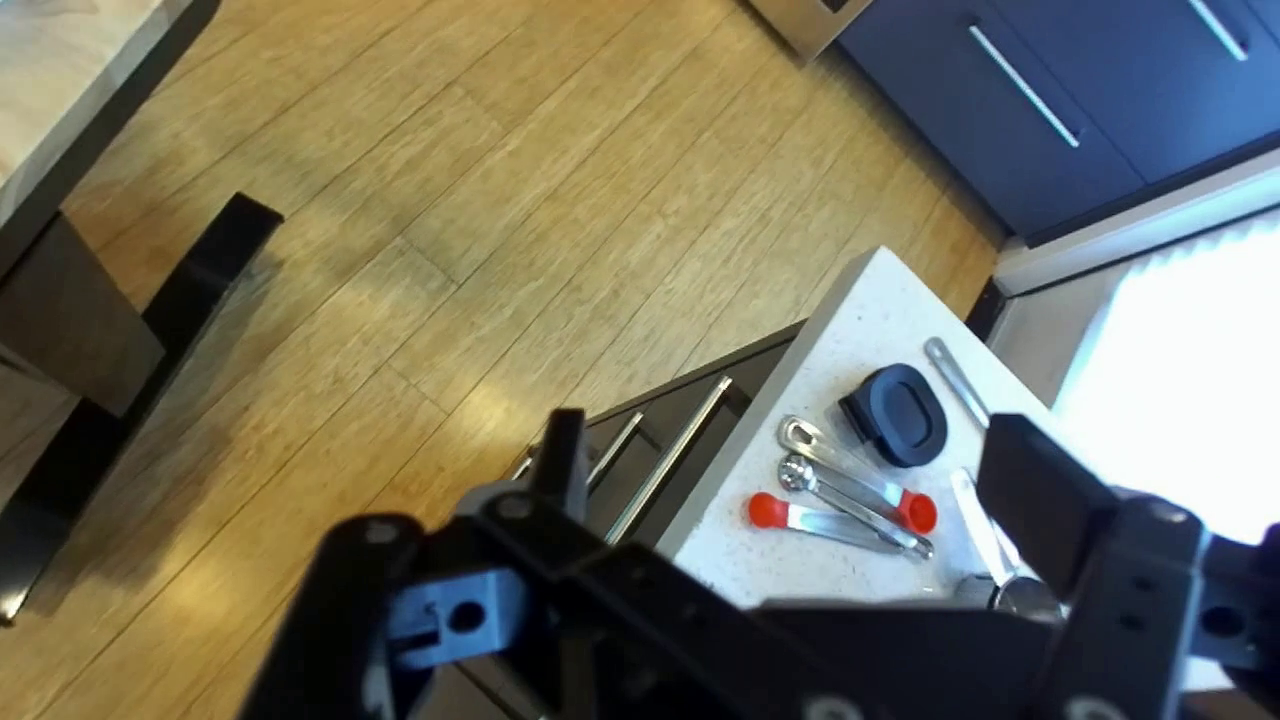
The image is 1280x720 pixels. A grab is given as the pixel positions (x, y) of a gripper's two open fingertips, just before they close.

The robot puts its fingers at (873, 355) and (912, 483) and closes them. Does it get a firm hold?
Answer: Yes

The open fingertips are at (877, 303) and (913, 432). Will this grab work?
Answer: No

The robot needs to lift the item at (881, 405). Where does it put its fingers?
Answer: [[875, 352], [911, 486]]

